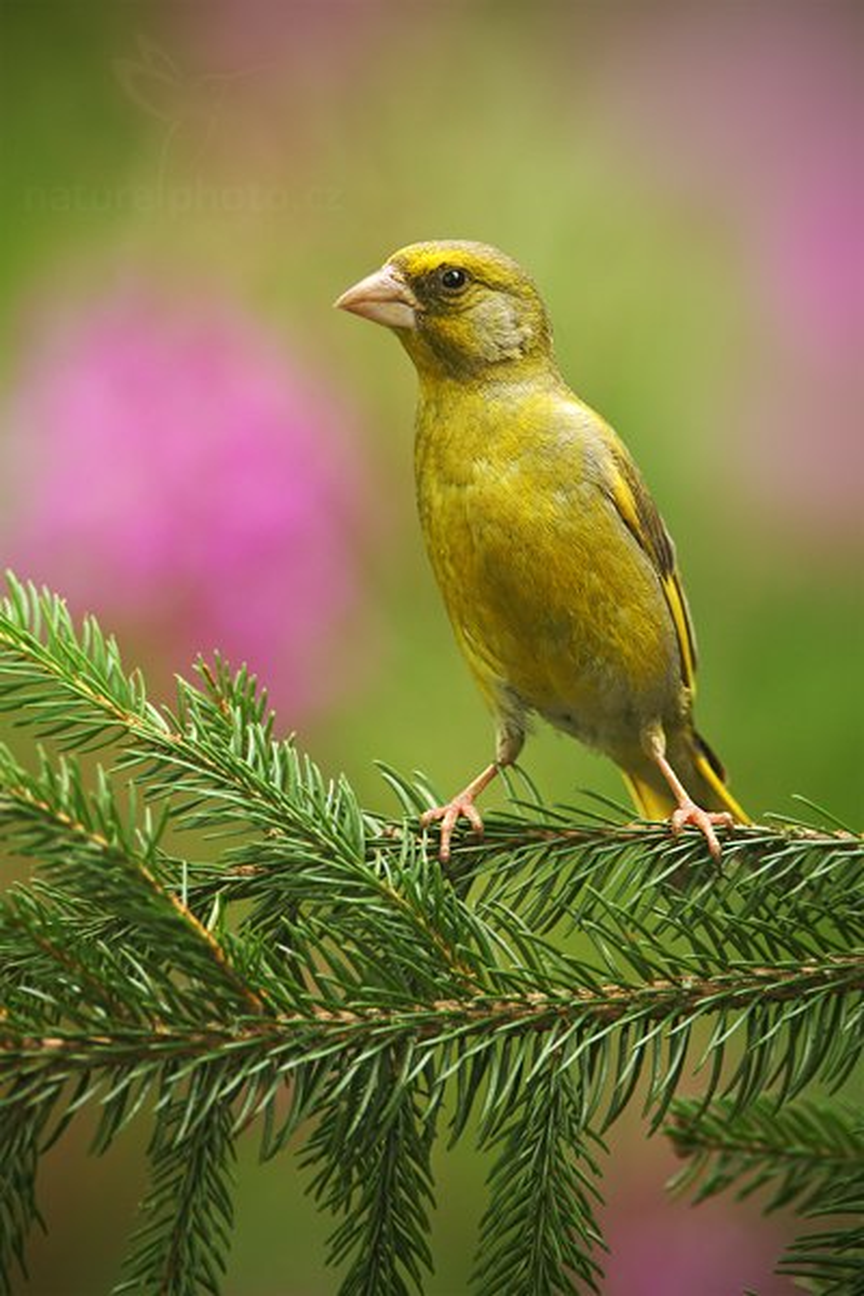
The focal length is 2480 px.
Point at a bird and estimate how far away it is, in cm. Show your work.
Location: (543, 538)
Opposite edges: (426, 245), (716, 858)
Span in the image = sqrt((716 - 426)**2 + (858 - 245)**2) = 678 px
Real span ~ 12.0 cm
Distance = focal length * real span / span in the image = 2480 * 12.0 / 678 = 43.9 cm
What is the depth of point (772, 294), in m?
0.59
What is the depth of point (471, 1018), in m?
0.33
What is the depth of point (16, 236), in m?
0.57
